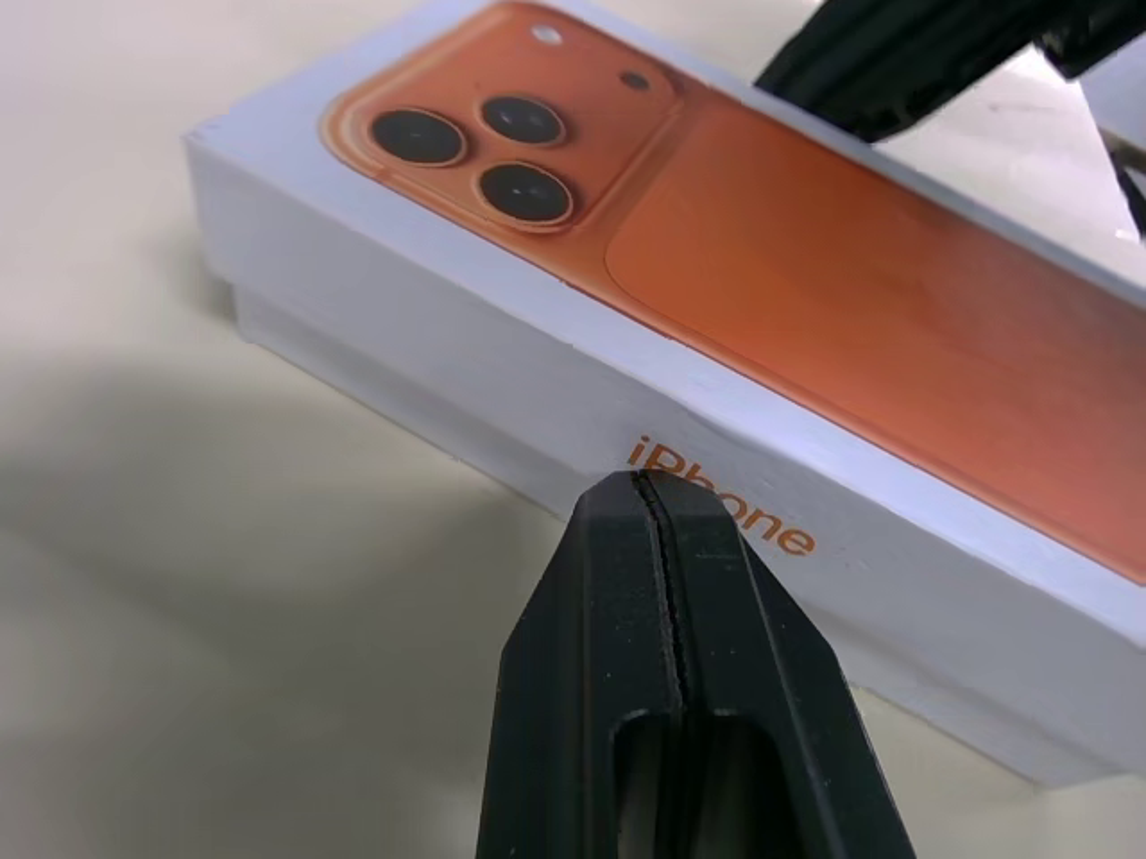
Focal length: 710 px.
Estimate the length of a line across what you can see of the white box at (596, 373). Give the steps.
Real size ~ 16.5 cm
Edge pixels: (274, 86), (1055, 783)
Apparent size = sqrt((1055 - 274)**2 + (783 - 86)**2) = 1047 px
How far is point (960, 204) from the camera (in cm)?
13.9
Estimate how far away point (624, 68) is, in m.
0.136
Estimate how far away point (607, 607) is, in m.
0.063
